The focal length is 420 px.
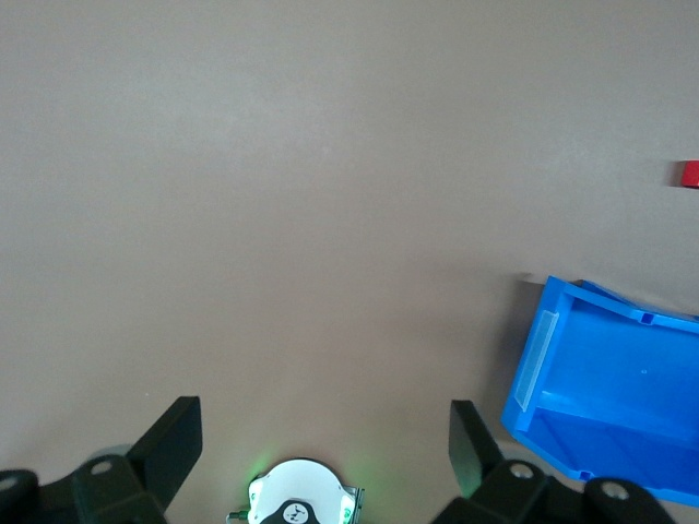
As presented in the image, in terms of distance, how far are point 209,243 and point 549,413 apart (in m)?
0.606

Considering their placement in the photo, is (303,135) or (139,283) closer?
(303,135)

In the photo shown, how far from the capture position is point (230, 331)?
0.687 metres

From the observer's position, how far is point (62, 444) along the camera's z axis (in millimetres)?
744

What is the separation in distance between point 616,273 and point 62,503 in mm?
709

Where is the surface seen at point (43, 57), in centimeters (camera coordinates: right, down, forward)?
(-45.5, -30.8, 61.8)

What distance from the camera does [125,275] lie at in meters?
0.678

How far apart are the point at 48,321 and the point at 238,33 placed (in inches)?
21.92

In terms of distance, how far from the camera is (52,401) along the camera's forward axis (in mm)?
729

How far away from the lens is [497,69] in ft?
1.932

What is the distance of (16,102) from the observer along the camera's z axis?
2.080ft

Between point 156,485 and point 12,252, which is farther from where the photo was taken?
point 12,252

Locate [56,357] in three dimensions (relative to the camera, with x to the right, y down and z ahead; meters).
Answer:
(-0.504, 0.155, 0.713)

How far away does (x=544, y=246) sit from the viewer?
63.3cm

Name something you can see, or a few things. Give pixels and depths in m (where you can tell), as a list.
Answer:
- blue bin [612, 371]: 0.661 m
- red cube [690, 175]

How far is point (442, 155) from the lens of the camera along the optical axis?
61.7 cm

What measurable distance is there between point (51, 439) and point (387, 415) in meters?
0.595

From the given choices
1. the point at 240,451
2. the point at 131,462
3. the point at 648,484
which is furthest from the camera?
the point at 240,451
